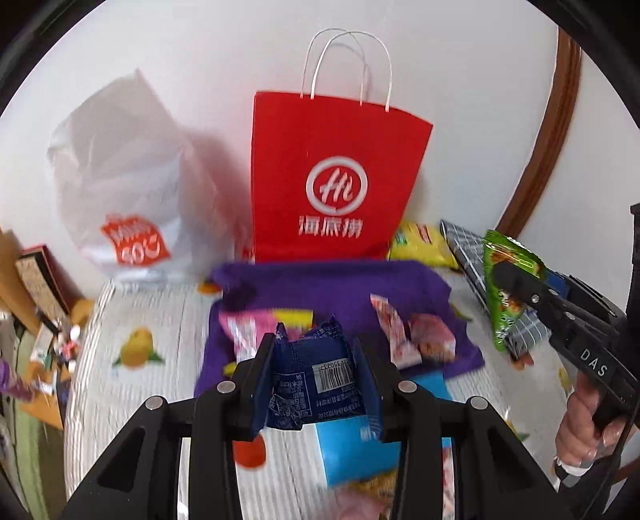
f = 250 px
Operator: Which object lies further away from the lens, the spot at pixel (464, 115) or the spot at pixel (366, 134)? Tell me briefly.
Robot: My answer is the spot at pixel (464, 115).
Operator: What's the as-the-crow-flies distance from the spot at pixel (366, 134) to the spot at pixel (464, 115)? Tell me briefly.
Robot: Roughly 28.0 centimetres.
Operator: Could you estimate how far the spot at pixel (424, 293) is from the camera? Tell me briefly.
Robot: About 38.4 centimetres from the camera.
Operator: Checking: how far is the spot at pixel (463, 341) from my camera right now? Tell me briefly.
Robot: It's about 30.2 centimetres away.
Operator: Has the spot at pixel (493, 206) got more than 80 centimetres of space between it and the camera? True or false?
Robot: false
